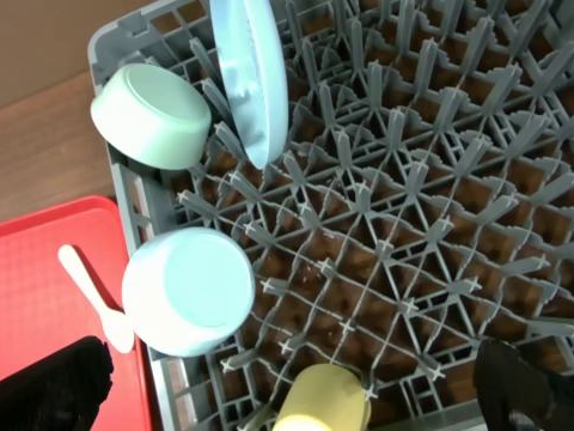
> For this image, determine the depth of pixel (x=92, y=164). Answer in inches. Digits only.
20
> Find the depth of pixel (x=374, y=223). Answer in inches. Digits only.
16
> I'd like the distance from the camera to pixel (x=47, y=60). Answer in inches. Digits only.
20
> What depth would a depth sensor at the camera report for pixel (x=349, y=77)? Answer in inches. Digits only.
18
